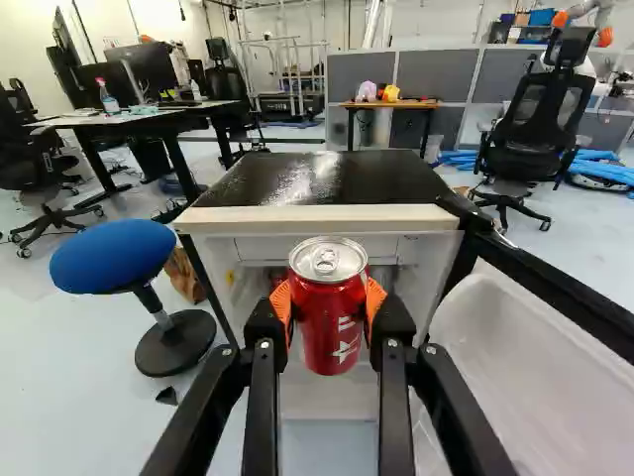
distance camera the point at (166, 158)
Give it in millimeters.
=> That's 3131mm.
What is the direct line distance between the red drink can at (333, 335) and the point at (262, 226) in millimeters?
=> Around 232mm, point to point.
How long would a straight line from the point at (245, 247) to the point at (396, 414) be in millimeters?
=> My estimate is 440mm.
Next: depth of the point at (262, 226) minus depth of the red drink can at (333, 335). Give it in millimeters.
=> Estimated 184mm.
